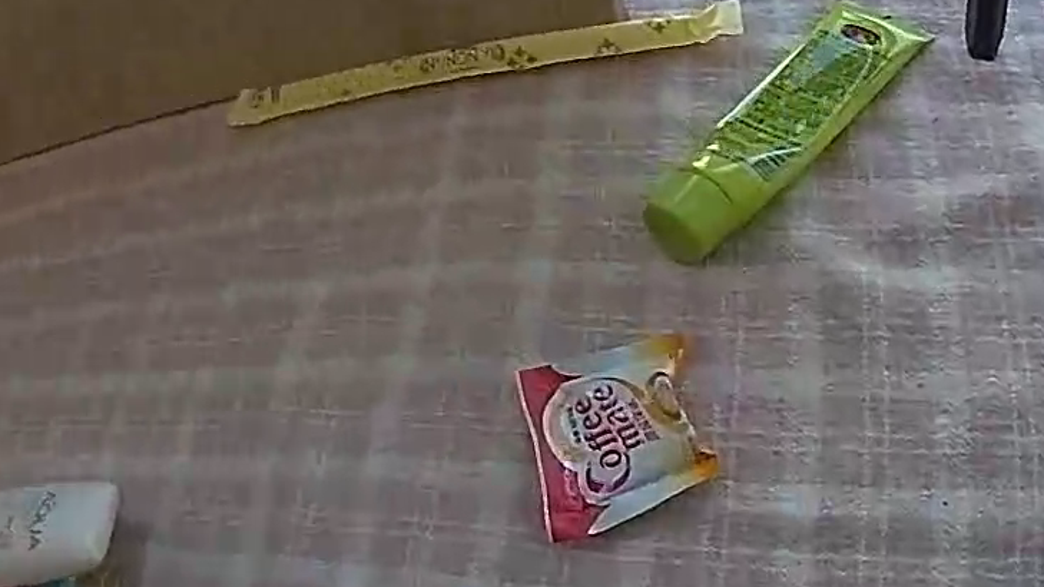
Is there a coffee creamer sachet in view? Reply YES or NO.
YES
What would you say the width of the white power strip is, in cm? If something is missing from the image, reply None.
None
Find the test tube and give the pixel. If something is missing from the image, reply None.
None
